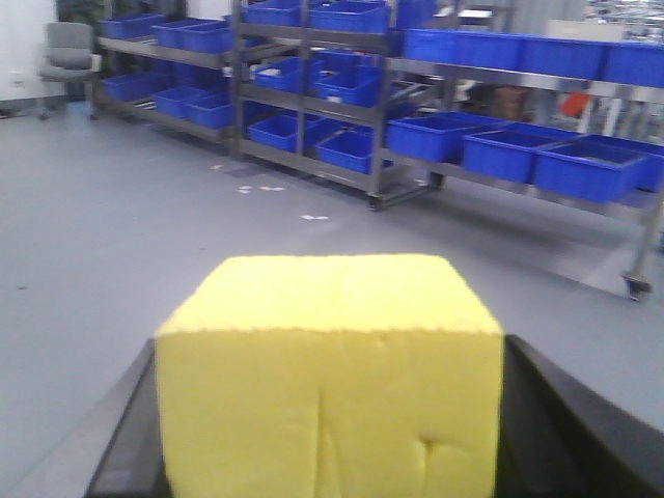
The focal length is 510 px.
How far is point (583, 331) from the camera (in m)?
1.72
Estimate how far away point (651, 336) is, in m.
1.68
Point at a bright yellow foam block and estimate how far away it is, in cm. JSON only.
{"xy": [337, 376], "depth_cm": 8.0}
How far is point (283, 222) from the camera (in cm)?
241.7
